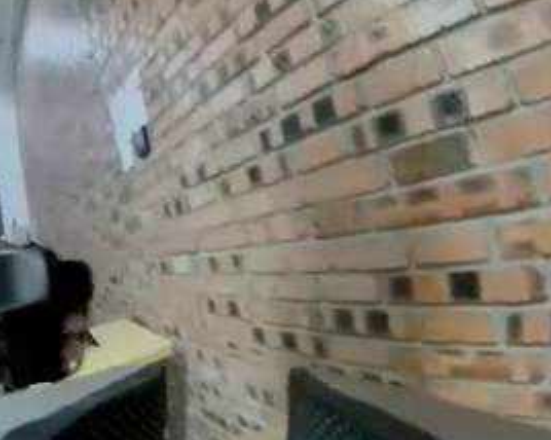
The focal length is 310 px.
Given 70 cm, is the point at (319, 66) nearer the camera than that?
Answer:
yes
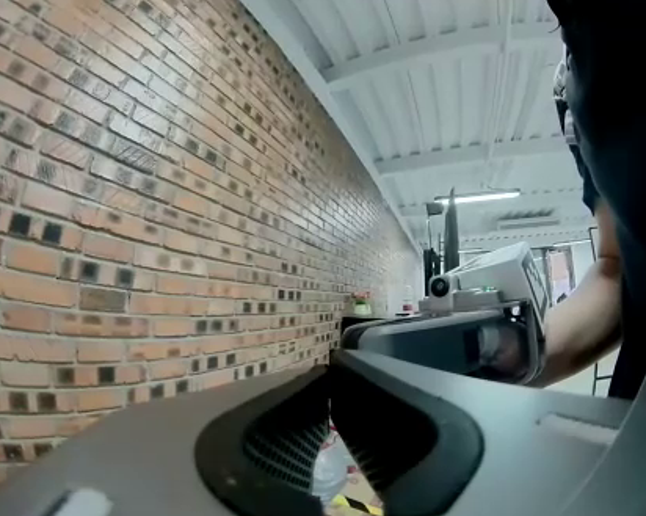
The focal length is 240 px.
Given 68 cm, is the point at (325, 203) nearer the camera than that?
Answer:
no
